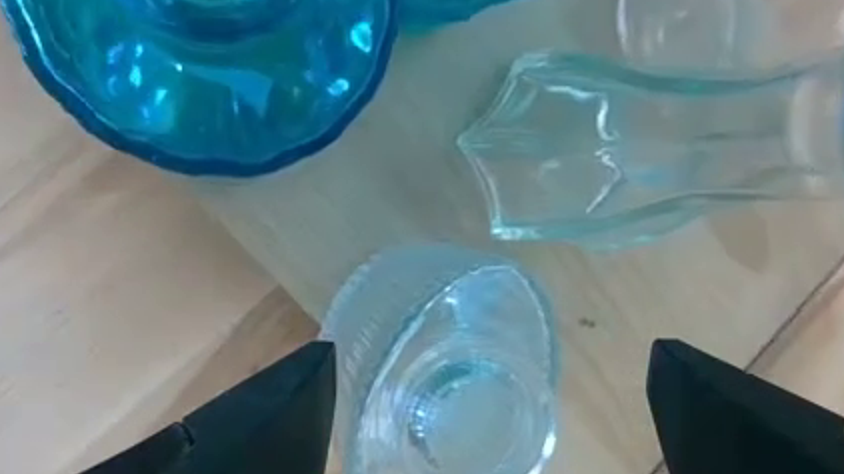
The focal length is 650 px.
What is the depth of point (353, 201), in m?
0.200
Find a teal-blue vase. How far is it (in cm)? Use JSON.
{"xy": [201, 3], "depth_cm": 9.0}
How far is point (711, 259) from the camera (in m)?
0.241
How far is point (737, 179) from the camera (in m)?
0.242
